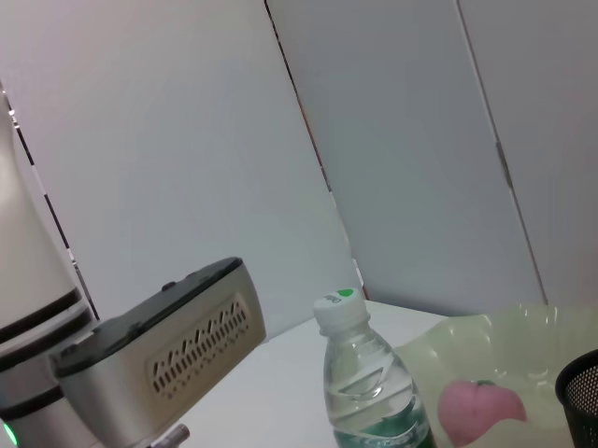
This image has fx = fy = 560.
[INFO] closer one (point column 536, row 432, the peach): Point column 536, row 432
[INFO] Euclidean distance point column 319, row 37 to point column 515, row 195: 0.37 m
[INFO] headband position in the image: Headband not found
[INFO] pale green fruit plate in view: Yes
